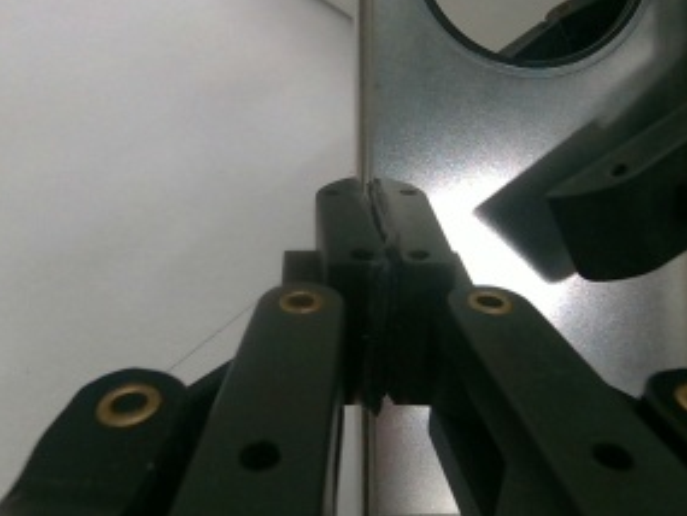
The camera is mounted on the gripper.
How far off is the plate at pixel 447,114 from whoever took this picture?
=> 138 mm.
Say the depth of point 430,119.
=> 139 mm.
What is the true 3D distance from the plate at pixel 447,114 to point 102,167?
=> 177 mm.
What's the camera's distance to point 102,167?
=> 245 mm.
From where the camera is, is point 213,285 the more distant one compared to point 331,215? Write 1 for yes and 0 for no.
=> 1
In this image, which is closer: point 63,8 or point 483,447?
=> Point 483,447.
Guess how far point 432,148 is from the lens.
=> 138 mm.
